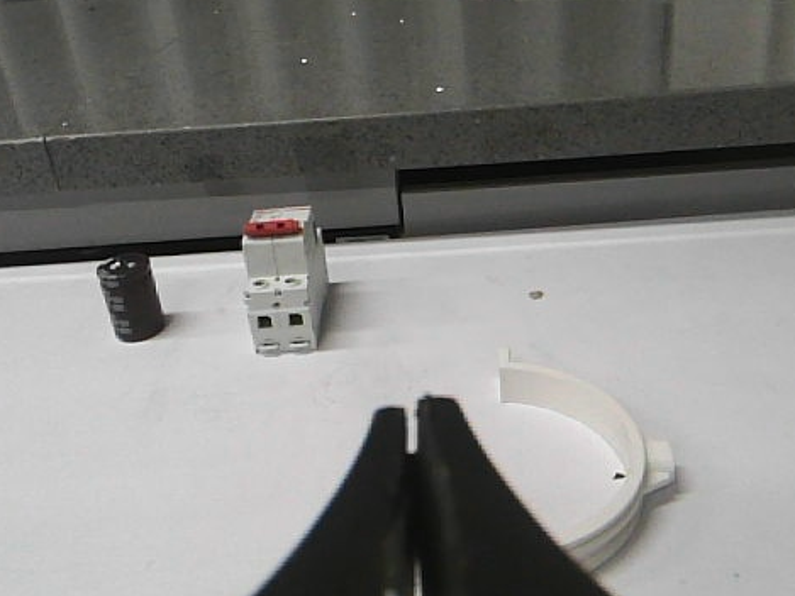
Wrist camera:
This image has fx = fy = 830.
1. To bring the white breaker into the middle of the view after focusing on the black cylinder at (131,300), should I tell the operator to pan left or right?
Right
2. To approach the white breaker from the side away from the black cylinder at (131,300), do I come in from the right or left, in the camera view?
Right
